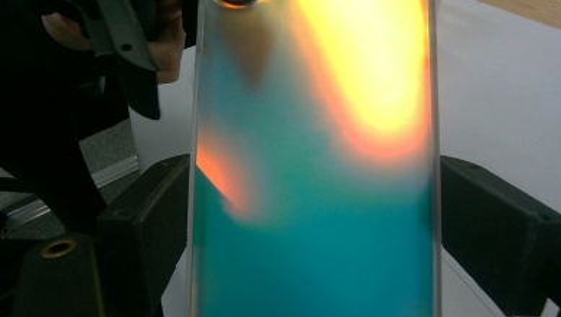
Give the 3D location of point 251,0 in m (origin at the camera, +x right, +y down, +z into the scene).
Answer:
(-0.008, -0.044, 0.086)

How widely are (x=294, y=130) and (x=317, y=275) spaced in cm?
3.8

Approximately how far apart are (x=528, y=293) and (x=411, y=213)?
0.028m

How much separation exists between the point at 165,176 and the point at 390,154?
2.27 inches

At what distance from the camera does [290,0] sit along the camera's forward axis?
86 mm

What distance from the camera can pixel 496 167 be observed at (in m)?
0.262

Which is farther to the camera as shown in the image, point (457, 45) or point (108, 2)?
point (457, 45)

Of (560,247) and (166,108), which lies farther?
(166,108)

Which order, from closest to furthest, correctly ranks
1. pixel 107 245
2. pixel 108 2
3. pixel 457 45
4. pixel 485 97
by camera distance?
pixel 107 245 < pixel 108 2 < pixel 485 97 < pixel 457 45

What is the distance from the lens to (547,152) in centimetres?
26.1

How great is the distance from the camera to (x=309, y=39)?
0.278 ft

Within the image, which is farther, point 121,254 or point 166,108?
point 166,108

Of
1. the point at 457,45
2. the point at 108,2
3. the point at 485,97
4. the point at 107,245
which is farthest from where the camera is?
the point at 457,45

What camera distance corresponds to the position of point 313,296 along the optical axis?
79mm

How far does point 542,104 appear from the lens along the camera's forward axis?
0.295m

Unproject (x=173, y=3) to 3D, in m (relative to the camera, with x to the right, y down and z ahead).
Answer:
(-0.066, -0.096, 0.193)

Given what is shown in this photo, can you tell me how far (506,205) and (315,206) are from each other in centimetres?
4.3

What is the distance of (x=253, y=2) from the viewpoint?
0.283ft

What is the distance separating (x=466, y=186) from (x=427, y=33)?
42 mm

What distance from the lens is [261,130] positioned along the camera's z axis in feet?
0.272

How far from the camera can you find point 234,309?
0.258ft

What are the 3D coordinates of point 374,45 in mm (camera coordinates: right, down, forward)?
(25, -30, 84)

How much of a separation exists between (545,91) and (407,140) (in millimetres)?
325
